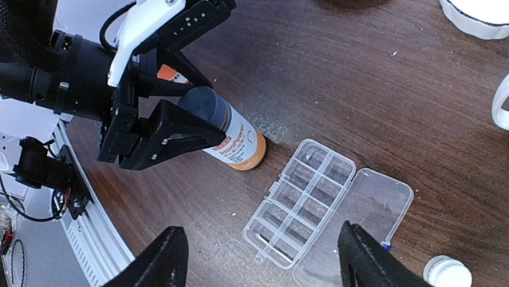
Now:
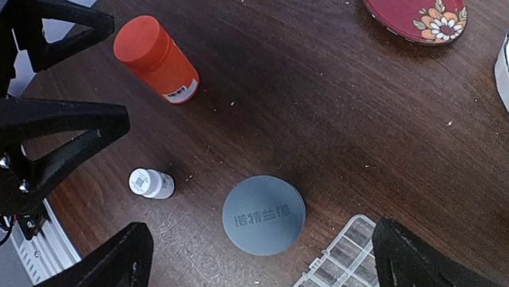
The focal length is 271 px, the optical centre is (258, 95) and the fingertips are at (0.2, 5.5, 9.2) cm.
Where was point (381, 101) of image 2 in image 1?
[326, 50]
